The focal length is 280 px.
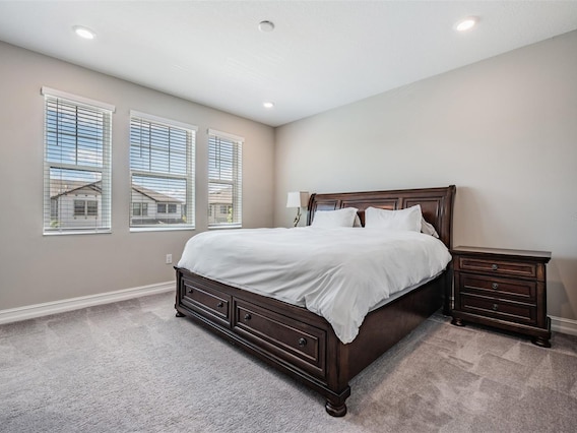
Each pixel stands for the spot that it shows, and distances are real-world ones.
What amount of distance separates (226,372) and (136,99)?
3452 mm

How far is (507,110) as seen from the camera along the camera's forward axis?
9.55 feet

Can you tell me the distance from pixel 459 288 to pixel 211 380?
2.33m

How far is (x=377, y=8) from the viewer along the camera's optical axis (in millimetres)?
2295

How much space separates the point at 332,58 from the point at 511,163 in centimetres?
212

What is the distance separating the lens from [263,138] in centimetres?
525

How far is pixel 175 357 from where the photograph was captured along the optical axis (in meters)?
2.11

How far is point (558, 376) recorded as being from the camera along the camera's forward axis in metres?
1.88

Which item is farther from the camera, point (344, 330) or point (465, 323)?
point (465, 323)

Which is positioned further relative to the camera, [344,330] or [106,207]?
[106,207]

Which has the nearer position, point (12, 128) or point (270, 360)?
point (270, 360)

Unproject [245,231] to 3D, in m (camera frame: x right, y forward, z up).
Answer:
(-0.47, 3.04, -0.16)

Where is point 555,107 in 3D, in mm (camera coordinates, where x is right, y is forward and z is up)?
(2480, 2663, 1016)

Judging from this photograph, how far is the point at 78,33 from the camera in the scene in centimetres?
260

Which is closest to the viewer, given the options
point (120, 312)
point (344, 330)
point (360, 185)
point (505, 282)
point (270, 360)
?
point (344, 330)

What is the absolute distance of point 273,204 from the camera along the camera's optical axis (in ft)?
17.7

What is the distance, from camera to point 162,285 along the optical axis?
3.84 meters

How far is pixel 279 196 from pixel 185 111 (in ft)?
7.05

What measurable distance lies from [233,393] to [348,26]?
2.99 m

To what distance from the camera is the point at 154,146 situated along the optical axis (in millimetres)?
3833

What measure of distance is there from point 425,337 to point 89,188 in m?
3.87

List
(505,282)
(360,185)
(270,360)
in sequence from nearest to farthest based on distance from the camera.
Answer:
1. (270,360)
2. (505,282)
3. (360,185)

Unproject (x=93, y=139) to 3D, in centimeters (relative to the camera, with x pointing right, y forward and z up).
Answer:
(-230, 332, 91)
